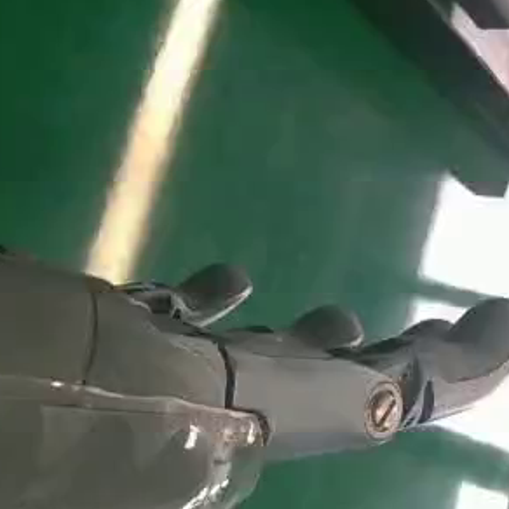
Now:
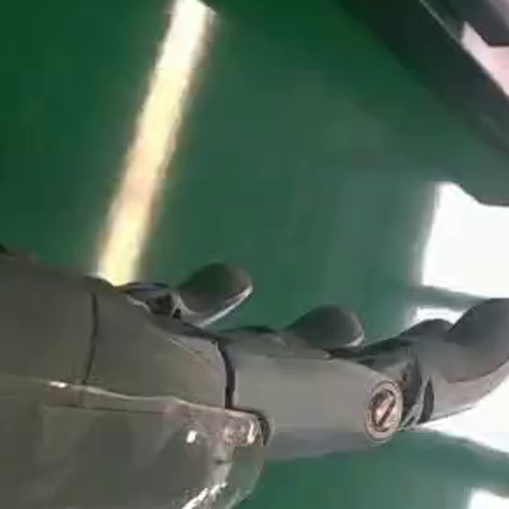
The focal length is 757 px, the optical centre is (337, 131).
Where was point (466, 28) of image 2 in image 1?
[458, 12]
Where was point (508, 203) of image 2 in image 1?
[500, 194]
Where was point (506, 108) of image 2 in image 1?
[499, 96]
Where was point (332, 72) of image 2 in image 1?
[321, 51]
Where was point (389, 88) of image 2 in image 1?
[381, 70]
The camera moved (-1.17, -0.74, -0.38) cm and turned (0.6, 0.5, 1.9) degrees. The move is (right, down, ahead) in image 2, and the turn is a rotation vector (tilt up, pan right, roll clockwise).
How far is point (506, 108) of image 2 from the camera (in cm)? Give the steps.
Match in image 1: (499, 96)
Lens distortion: small
Corrected for the turn = (499, 96) rotated by (-0.6, -0.5, -1.9) degrees = (491, 99)
Parallax in x = 491 - 506 = -15 px
Pixels from centre = 491 - 337 = 154 px
Depth = (focal length * move right - pixels from centre * move ahead) / parallax = (757 * (-1.17) - 154 * (-0.38)) / (-15) = (-885.69 - (-58.52)) / (-15) = -827.17 / (-15) = 55.1 cm
